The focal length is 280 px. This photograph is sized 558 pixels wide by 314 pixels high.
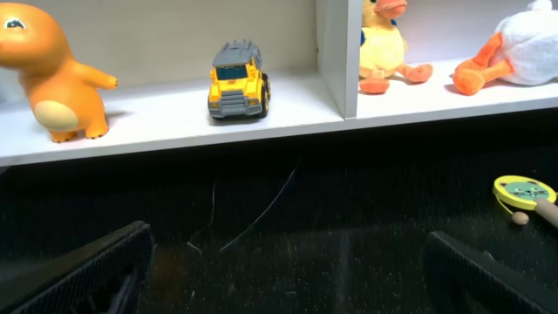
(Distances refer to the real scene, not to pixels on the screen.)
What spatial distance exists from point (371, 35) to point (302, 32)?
0.408ft

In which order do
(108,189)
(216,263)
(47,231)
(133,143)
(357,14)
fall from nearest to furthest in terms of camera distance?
(357,14) → (216,263) → (133,143) → (47,231) → (108,189)

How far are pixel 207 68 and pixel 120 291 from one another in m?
0.413

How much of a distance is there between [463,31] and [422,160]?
0.665ft

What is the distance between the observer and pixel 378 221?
0.967ft

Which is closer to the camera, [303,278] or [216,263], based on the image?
[303,278]

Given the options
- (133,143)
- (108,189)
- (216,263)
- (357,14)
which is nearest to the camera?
(357,14)

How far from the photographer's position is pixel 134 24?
0.413 m

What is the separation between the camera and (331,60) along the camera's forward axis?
32.8cm

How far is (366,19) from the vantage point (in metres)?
0.332

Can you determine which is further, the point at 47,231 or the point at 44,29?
the point at 47,231

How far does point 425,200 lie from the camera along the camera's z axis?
31.1 centimetres

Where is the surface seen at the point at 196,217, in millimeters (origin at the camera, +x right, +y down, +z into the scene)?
(-89, 70, 330)

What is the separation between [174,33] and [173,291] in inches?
13.94

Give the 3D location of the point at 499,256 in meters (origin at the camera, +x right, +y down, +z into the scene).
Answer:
(0.198, 0.087, 0.245)

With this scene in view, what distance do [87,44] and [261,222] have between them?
0.381 m

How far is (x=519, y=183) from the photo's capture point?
0.296 metres

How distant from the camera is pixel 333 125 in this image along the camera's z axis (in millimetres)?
293

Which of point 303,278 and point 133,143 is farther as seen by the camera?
point 133,143

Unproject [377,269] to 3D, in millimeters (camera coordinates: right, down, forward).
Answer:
(92, 98, 249)

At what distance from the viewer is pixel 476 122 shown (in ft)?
1.390

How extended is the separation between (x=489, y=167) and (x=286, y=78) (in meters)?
0.284

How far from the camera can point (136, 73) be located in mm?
452
